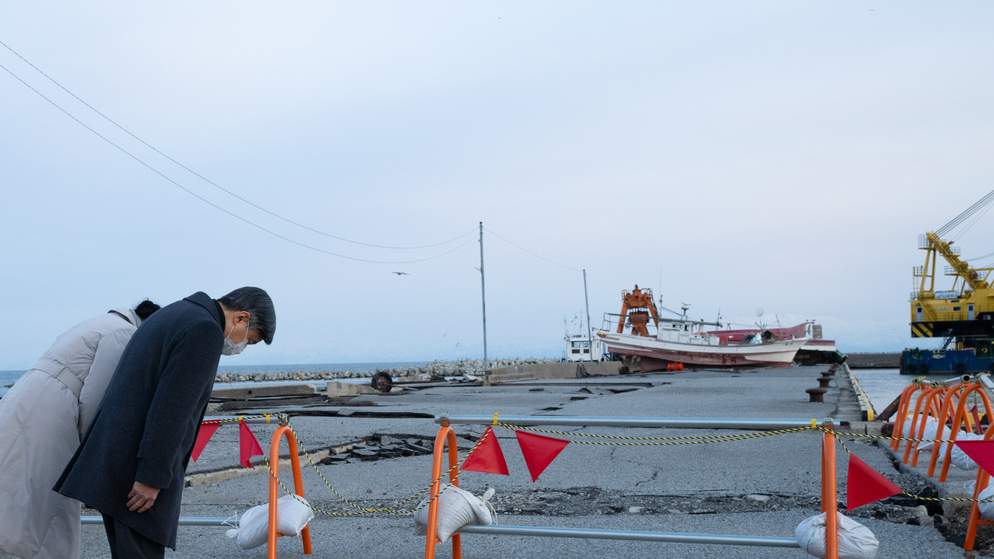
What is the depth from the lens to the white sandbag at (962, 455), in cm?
729.3
